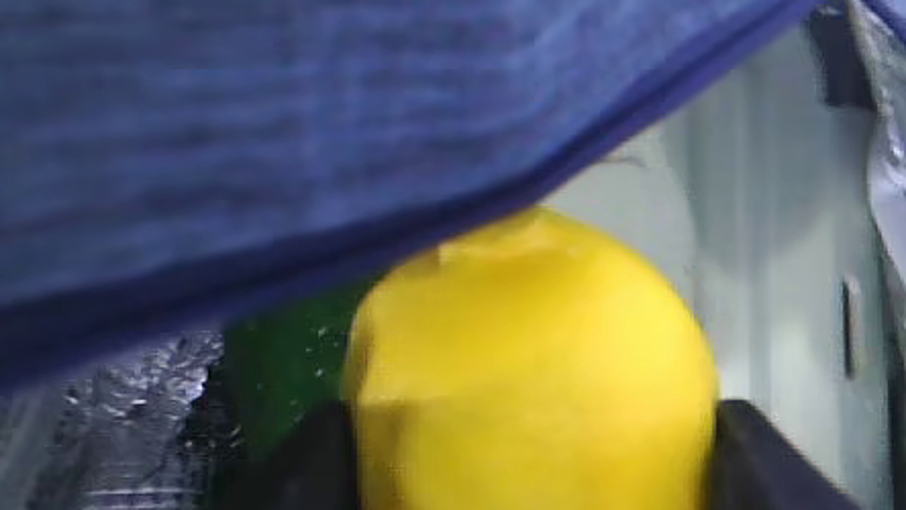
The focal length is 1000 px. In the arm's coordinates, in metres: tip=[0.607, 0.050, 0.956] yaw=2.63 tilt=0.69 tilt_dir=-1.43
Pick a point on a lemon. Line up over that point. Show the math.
Lemon: pixel (531, 472)
Where the gripper would land: (530, 470)
Error right in the image ≈ 0.008 m
Error up in the image ≈ 0.001 m
Image right, in the arm's axes = (cos(yaw), sin(yaw)) = (cos(2.63), sin(2.63)) = (-0.872, 0.490)
Image up, in the arm's axes = (-sin(yaw), cos(yaw)) = (-0.490, -0.872)
Move = error right * image right + error up * image up = 0.008 * (-0.872, 0.490) + 0.001 * (-0.490, -0.872) = (-0.007, 0.003) m
Goal = tip + move = (0.607, 0.050) + (-0.007, 0.003) = (0.600, 0.053) m
Distance to move = sqrt((-0.007)^2 + 0.003^2) = 0.008 m
Lined up to begin with (within 0.02 m)? 0.008 < 0.02, so yes
